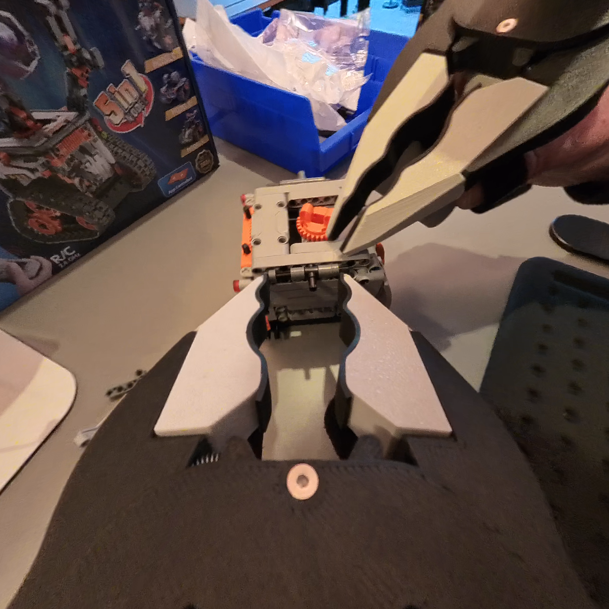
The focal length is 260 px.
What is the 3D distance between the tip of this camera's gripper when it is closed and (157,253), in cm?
22.8

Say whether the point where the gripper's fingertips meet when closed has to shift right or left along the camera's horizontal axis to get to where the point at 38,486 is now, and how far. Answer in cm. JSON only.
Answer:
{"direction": "left", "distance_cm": 19.5}

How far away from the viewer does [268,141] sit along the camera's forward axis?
0.35 meters

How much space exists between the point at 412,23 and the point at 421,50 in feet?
15.98

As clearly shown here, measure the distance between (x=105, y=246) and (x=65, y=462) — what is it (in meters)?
0.23

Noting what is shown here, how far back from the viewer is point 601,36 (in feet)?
0.31

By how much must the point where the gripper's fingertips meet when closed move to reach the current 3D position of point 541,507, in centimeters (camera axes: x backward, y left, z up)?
(10.3, -4.5, -5.4)

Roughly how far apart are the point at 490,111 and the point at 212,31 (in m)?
0.34

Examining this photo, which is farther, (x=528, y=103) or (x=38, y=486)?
(x=38, y=486)

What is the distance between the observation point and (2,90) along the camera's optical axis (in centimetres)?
18.8

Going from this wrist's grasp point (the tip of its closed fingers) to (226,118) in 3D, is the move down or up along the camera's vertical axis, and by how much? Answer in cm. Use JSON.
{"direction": "up", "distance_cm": 25.1}

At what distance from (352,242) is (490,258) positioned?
22.4cm

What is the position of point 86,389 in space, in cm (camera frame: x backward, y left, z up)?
(-22.1, 18.9, -7.3)

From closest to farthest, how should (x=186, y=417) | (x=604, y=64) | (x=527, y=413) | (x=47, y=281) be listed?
(x=186, y=417), (x=604, y=64), (x=527, y=413), (x=47, y=281)

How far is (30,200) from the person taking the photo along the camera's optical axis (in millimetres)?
234

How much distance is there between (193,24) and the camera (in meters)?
0.33

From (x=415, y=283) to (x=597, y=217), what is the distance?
0.25 m

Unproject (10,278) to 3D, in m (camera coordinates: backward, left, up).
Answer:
(-0.254, 0.292, 0.026)

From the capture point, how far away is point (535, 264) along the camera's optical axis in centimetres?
25.3

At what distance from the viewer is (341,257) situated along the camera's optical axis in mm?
150

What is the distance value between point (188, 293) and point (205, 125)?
0.23 meters

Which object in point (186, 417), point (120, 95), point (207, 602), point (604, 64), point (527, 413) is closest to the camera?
point (207, 602)

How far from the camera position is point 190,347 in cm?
8.6

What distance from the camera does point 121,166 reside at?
27.5cm

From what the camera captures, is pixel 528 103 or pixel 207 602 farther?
pixel 528 103

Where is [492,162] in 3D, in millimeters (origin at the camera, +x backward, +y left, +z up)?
(-108, -79, 60)

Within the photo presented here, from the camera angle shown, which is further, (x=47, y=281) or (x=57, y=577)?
(x=47, y=281)
